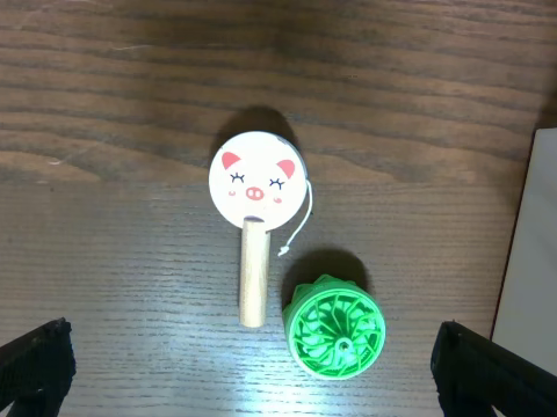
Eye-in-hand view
Annotating this image, I draw a line starting at the gripper and ending at the round green ridged toy. Does it head right or left?
right

Taking the top-left corner as the origin, which would have the minimum y pixel coordinate, the round green ridged toy or the wooden handle?
the wooden handle

Reading the picture as a north-up map, is the round green ridged toy further south than the wooden handle?
yes

If the gripper must avoid moving toward the round green ridged toy, should it shift right or left in the camera image?
left

